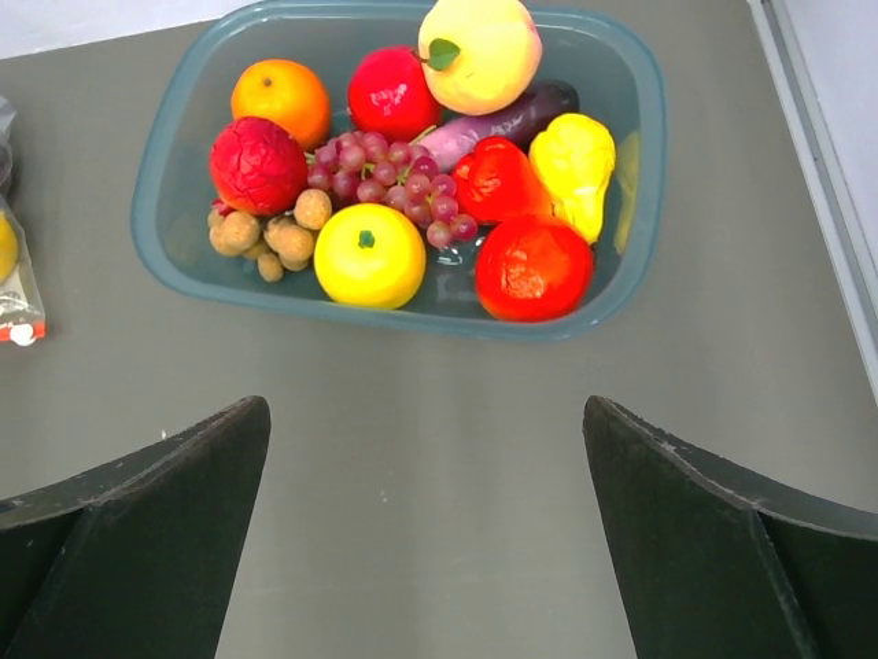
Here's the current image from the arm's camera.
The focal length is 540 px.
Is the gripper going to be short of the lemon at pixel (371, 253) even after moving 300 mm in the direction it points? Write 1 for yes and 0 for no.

0

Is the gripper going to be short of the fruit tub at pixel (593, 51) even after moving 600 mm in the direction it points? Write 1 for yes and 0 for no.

0

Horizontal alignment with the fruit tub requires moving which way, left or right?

right

